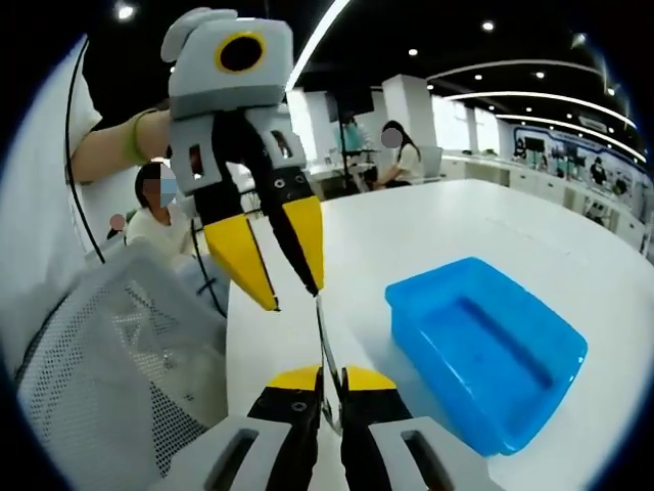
- How far off is the surface at 394,171 from whoever took this picture?
a) 906.9 cm
b) 87.9 cm
c) 191.4 cm
d) 416.6 cm
- c
- Could you check which is nearer to the camera, the surface at 483,377 or the surface at 351,164?
a) the surface at 351,164
b) the surface at 483,377
- b
- For the surface at 471,384 and the surface at 329,188, whose distance to the camera is larger?
a) the surface at 471,384
b) the surface at 329,188
- b
- How far away does the surface at 483,405 sit from the point where this was shot?
a) 10.5 cm
b) 6.2 cm
c) 17.9 cm
d) 3.7 cm
- a
